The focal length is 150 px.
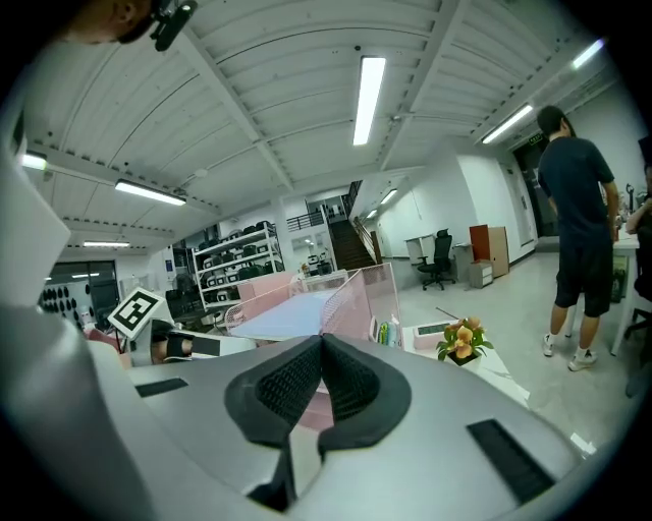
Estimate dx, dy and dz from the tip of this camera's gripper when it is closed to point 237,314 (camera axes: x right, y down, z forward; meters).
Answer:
(-0.185, 0.075, 0.197)

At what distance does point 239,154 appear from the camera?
185.5 centimetres

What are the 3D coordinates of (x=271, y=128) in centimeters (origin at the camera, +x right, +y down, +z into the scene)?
(-68.9, -167.9, 159.6)

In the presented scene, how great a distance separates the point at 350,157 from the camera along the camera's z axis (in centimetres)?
266.2

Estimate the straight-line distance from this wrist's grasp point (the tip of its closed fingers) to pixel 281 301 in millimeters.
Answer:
367

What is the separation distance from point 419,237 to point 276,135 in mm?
3875

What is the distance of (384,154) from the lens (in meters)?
2.514

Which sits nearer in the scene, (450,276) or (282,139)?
(282,139)

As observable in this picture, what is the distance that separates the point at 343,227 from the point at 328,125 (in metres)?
3.599

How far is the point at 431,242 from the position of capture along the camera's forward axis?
3275mm

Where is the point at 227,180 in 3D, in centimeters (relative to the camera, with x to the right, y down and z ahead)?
(-177.1, -140.9, 237.2)

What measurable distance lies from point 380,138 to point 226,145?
243.5cm

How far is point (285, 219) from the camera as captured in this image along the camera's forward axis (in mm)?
3206

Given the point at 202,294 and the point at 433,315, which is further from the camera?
the point at 202,294

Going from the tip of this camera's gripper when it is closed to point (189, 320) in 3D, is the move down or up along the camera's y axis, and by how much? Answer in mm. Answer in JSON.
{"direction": "down", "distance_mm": 994}

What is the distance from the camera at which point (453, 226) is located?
8.680ft

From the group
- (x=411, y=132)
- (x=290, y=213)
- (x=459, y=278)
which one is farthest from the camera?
(x=290, y=213)

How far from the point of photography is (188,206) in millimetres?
2308

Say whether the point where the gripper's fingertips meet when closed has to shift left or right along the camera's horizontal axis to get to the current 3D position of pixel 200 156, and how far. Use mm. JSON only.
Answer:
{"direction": "left", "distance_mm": 1736}

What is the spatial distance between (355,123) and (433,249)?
321.7 centimetres

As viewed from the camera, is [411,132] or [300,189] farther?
[300,189]

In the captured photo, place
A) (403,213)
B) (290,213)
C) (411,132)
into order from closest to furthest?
(411,132)
(403,213)
(290,213)

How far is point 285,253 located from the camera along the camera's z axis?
3188 millimetres

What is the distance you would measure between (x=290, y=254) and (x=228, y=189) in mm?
1870

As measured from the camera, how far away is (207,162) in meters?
1.745

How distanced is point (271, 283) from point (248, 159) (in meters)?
2.512

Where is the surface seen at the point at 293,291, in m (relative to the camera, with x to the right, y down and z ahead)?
(-0.103, 0.115, 0.506)
